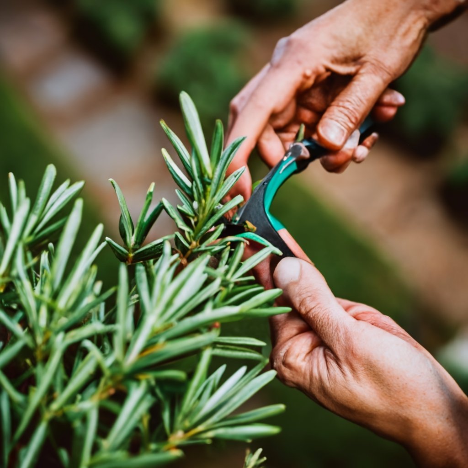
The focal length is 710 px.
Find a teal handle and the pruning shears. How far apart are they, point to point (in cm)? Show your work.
Teal handle: pixel (297, 167), depth ≈ 51.3 cm
Pruning shears: pixel (268, 188), depth ≈ 47.9 cm
Difference in the image plane ≈ 2.8 cm
Depth difference = 51.3 - 47.9 = 3.4 cm
Total distance = sqrt(difference in the image plane^2 + depth difference^2) = sqrt(2.8^2 + 3.4^2) = 4.4 cm
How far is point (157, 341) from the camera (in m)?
0.336
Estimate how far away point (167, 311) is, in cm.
34.0
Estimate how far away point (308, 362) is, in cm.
43.7
